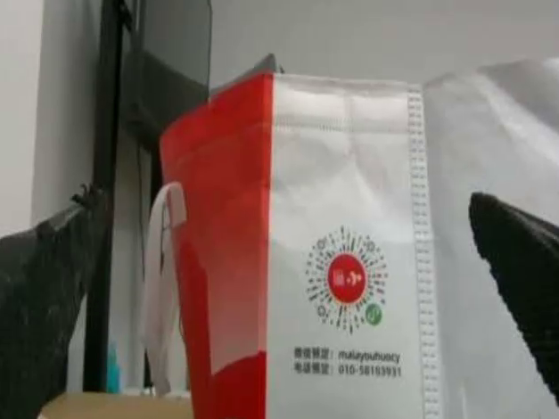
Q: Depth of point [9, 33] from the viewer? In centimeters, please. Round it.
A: 84cm.
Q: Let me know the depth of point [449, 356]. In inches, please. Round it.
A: The camera is 10in from point [449, 356].
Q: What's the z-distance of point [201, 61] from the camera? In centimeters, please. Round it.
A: Its depth is about 154cm.
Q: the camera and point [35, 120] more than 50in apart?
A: No
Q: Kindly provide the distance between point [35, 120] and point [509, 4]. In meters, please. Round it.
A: Around 3.14m, point to point.
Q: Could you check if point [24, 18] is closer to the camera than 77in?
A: Yes
